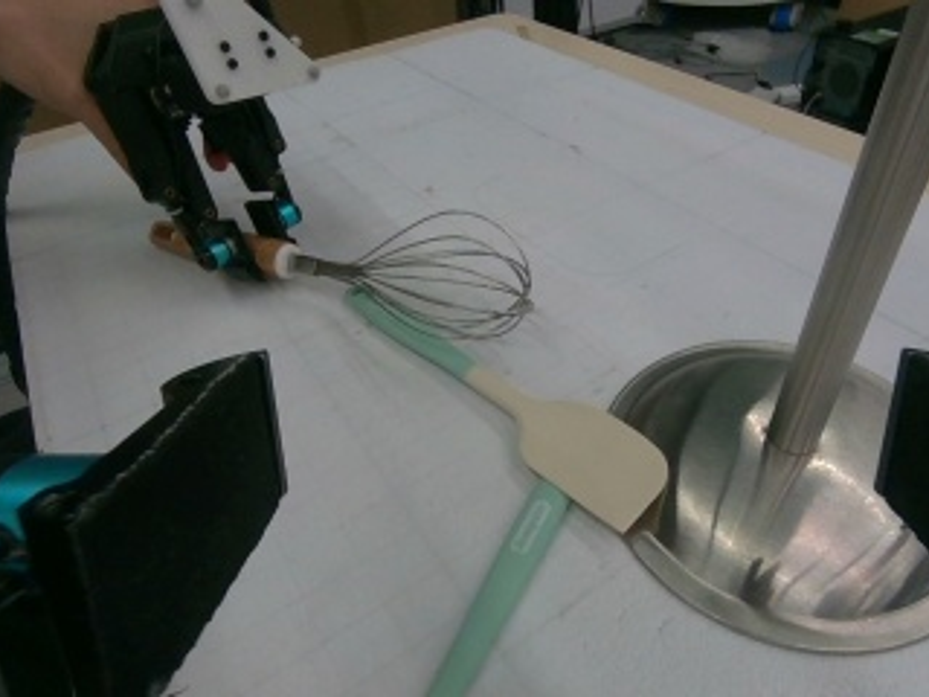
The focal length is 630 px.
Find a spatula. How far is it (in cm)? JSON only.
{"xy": [599, 463], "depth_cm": 24.9}
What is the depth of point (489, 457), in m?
0.268
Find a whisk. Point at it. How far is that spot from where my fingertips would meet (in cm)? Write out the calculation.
Where the fingertips would meet: at (561, 384), depth ≈ 11.2 cm
Whisk: at (448, 277), depth ≈ 36.7 cm
Forward = object depth − fingertip depth = 36.7 − 11.2 = 25.5 cm
Right of the fingertips ≈ -4.5 cm
Down from the fingertips ≈ -4.7 cm
Straight-line distance = √(forward² + right² + down²) = √(25.5² + (-4.5)² + (-4.7)²) = 26.3 cm
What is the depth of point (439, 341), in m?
0.312
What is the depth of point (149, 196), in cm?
31.6
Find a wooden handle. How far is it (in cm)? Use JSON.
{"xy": [274, 251], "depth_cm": 35.3}
